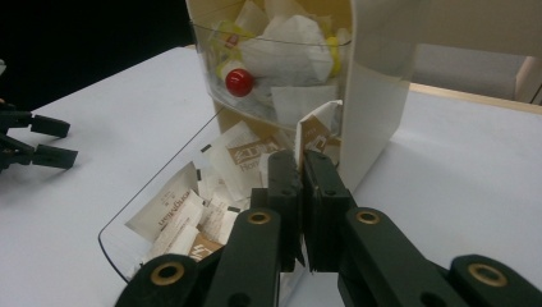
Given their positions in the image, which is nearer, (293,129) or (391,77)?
(293,129)

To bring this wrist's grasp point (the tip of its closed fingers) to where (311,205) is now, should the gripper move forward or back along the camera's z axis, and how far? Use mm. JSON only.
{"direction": "back", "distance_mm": 31}

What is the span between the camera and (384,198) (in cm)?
26.4

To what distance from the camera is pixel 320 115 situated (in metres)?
0.128

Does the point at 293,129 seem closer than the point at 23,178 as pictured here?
Yes

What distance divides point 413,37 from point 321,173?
199 millimetres

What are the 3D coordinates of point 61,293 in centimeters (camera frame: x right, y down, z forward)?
(-16.6, 11.1, 21.9)

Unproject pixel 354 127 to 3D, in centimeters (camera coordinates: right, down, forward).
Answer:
(5.6, -1.7, 18.4)

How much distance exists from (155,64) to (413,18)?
0.509 metres

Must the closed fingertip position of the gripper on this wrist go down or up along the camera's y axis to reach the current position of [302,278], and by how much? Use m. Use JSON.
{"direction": "down", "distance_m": 0.089}

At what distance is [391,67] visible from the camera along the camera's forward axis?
20.7 cm

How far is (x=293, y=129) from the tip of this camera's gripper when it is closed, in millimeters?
73

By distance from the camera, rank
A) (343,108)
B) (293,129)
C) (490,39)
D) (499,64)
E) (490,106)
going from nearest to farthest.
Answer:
(343,108), (293,129), (490,106), (490,39), (499,64)

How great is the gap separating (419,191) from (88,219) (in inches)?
12.85

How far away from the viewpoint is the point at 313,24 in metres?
0.142

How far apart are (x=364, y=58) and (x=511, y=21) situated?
134.4 centimetres

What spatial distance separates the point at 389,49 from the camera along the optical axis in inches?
7.30

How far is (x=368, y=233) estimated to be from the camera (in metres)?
0.063

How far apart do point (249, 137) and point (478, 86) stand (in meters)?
1.884

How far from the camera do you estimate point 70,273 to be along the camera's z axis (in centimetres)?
23.2

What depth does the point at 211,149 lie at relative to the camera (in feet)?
0.783

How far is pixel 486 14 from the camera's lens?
42.91 inches

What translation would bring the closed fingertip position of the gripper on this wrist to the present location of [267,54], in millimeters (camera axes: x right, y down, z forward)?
(-10, -63, 47)

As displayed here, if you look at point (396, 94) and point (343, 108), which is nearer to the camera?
point (343, 108)

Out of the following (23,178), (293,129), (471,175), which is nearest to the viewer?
(293,129)

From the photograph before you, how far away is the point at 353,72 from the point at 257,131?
11.7 centimetres

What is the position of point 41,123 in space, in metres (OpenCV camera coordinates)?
(-0.308, -0.040, 0.370)
